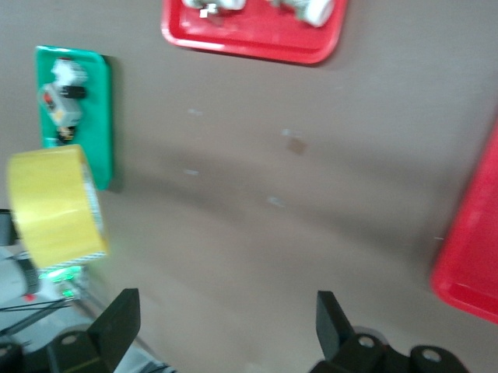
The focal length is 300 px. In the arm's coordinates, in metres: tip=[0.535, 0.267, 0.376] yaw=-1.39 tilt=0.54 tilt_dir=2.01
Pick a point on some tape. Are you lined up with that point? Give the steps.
Tape: at (54, 201)
Going straight down, the gripper lands at: (360, 172)
Error right in the image ≈ -0.216 m
Error up in the image ≈ 0.018 m, after correcting for the viewing angle (in raw pixels, the point is below the landing spot)
Image right, in the arm's axes = (cos(yaw), sin(yaw)) = (cos(-1.39), sin(-1.39)) = (0.180, -0.984)
Image up, in the arm's axes = (-sin(yaw), cos(yaw)) = (0.984, 0.180)
Move = error right × image right + error up × image up = -0.216 × (0.180, -0.984) + 0.018 × (0.984, 0.180) = (-0.021, 0.216) m
Target = tip + move = (0.535, 0.267) + (-0.021, 0.216) = (0.514, 0.483) m
Distance to move = √((-0.021)² + 0.216²) = 0.217 m
Lined up (within 0.02 m)? 0.217 ≥ 0.02, so no
